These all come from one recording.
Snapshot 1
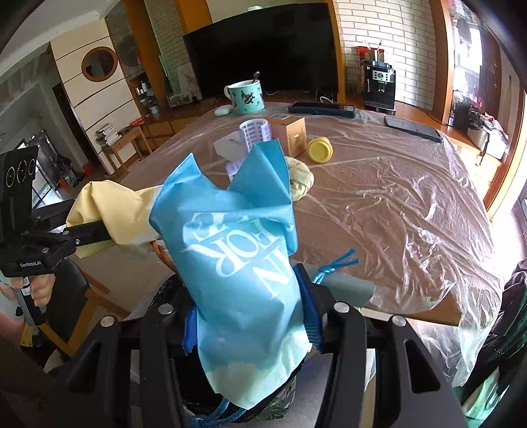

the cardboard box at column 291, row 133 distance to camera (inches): 10.6
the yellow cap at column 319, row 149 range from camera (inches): 10.4
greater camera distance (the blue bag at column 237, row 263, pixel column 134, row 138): pixel column 134, row 138
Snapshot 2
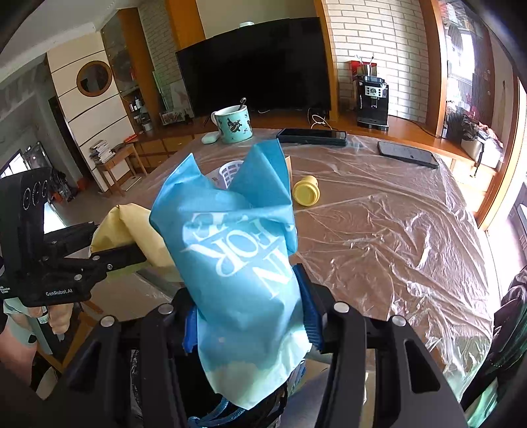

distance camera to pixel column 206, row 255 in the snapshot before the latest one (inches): 3.0
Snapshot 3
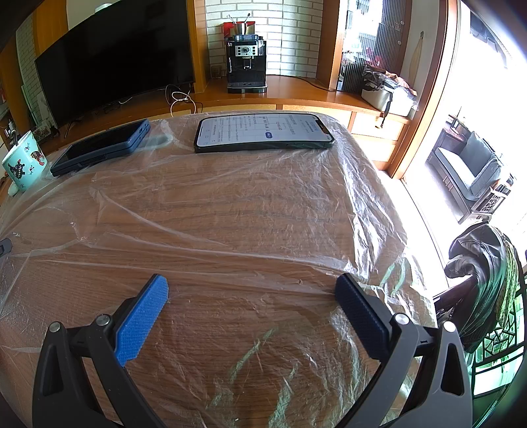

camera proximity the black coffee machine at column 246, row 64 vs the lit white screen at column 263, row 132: lit white screen
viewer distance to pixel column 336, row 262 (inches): 4.7
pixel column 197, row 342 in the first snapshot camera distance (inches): 2.9
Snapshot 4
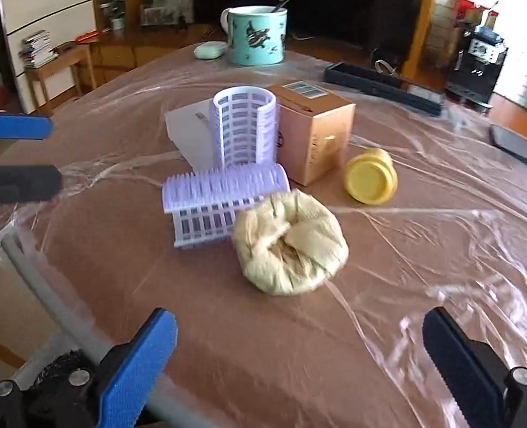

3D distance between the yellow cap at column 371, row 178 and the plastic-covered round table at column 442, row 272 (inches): 3.1
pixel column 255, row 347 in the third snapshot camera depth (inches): 3.6
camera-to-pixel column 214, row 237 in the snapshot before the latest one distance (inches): 5.1
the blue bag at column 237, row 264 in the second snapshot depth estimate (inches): 3.2
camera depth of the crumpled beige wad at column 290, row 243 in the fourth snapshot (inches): 6.2
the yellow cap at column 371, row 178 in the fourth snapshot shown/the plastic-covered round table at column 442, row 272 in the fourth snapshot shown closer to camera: plastic-covered round table
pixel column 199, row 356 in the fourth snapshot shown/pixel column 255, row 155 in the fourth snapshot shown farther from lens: pixel column 255, row 155 in the fourth snapshot shown
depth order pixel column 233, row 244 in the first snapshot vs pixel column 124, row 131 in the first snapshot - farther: pixel column 124, row 131 in the first snapshot
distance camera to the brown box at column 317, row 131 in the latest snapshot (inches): 7.8
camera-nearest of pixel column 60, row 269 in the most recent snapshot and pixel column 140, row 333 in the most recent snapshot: pixel column 140, row 333 in the most recent snapshot
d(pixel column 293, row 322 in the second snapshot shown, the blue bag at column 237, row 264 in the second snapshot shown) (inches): 1.6
